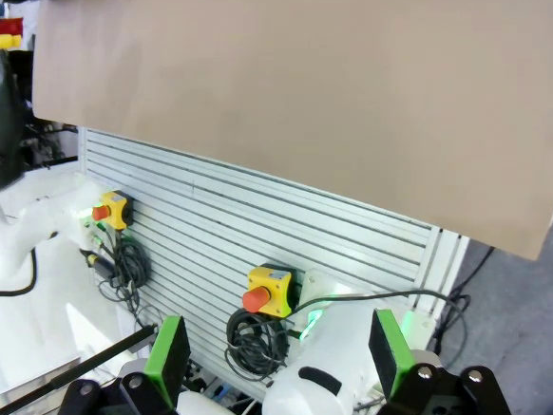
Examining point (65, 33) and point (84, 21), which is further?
point (65, 33)

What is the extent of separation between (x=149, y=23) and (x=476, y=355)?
59.77 inches

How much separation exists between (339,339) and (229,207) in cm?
33.5

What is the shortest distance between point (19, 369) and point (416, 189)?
252.2 centimetres

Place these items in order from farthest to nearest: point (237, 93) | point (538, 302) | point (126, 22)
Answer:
point (538, 302) → point (126, 22) → point (237, 93)

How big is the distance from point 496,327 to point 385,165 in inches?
44.94

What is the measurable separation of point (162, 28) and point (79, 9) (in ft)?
1.099

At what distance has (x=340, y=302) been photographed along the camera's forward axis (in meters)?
0.562

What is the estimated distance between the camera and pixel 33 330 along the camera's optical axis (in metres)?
1.710

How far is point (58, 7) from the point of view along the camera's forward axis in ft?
2.154

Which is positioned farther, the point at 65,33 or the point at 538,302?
the point at 538,302

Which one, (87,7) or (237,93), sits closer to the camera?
(237,93)

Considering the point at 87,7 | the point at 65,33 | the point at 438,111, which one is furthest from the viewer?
the point at 65,33

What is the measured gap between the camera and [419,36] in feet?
1.017

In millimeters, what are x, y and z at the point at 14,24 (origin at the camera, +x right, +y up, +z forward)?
(-1418, 1025, 1300)

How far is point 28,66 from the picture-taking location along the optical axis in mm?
1508

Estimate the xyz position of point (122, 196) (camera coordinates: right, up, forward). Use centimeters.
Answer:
(-41.1, 3.3, 86.4)

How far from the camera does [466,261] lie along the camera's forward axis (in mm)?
1100

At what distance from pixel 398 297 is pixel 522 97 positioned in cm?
36.6

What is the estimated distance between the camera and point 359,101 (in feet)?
1.195

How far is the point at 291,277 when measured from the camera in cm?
61.2

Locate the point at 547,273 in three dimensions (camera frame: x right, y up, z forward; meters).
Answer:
(0.965, -0.223, 0.946)

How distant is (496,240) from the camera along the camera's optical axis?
320mm
